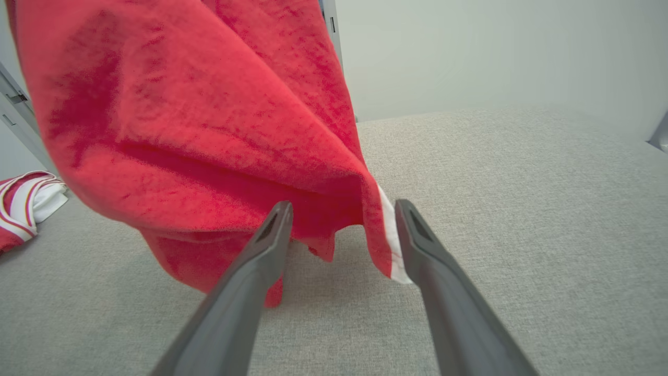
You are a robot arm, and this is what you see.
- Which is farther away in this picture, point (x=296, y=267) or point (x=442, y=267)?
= point (x=296, y=267)
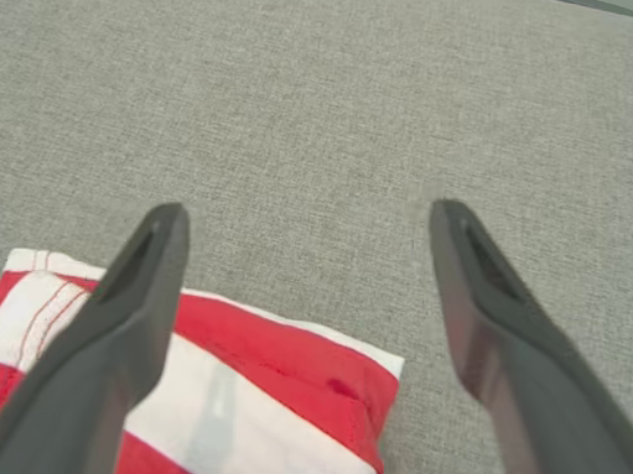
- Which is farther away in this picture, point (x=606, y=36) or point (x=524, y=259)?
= point (x=606, y=36)
